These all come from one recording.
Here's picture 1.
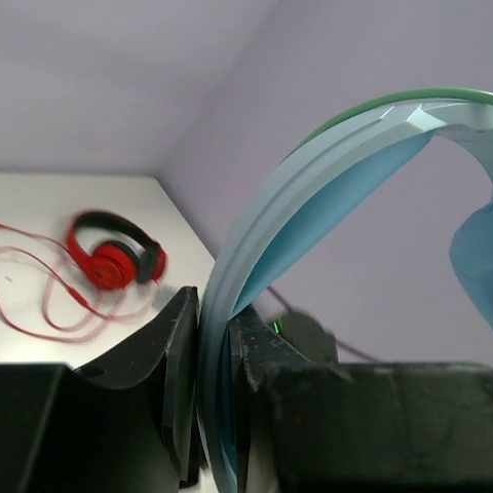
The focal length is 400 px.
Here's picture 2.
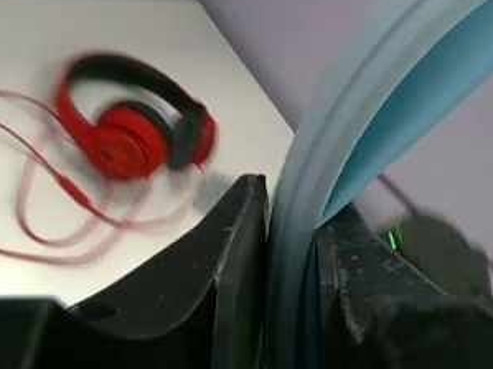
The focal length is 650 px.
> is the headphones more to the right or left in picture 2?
left
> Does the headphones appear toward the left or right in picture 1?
left
